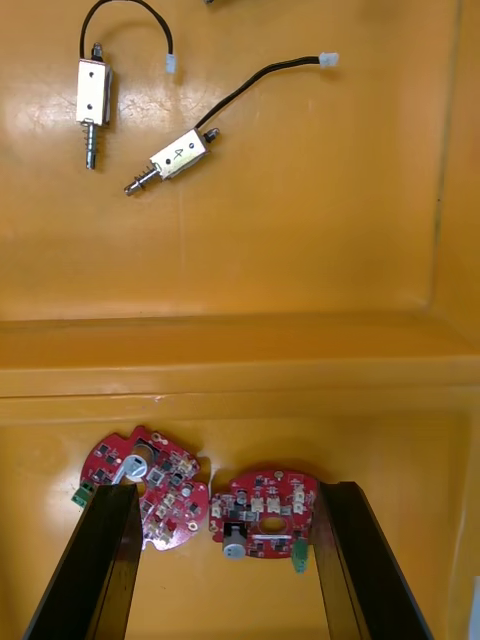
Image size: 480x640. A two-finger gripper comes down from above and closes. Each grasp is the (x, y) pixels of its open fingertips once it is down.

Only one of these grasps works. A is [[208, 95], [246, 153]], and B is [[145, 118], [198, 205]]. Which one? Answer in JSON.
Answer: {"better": "B", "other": "slips"}

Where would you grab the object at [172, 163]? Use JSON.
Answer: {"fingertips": [[153, 134], [189, 192]]}

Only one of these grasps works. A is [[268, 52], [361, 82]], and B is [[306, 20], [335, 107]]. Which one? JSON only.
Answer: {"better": "B", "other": "slips"}

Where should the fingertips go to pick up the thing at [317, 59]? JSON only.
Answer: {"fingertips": [[296, 33], [317, 102]]}

